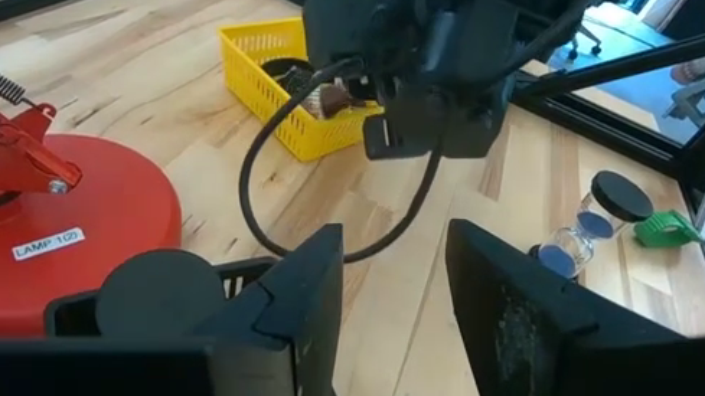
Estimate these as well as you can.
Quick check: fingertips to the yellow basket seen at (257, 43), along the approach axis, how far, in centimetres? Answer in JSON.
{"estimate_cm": 37.8}
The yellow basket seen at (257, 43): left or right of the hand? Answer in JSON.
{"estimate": "left"}
